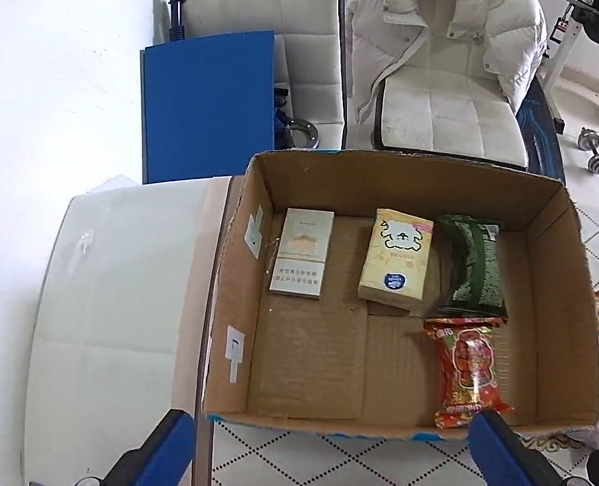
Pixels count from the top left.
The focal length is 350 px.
[request] How far away from the viewer does the point at column 590, row 449 sit?
(A) 250mm
(B) 157mm
[reply] A
[request] Which is nearer in depth, the point at column 366, row 385 or the point at column 276, row 52?
(A) the point at column 276, row 52
(B) the point at column 366, row 385
[reply] B
[request] In terms of distance to the camera, which is greater: the point at column 135, row 479 or the point at column 417, row 19?
(A) the point at column 135, row 479
(B) the point at column 417, row 19
[reply] B
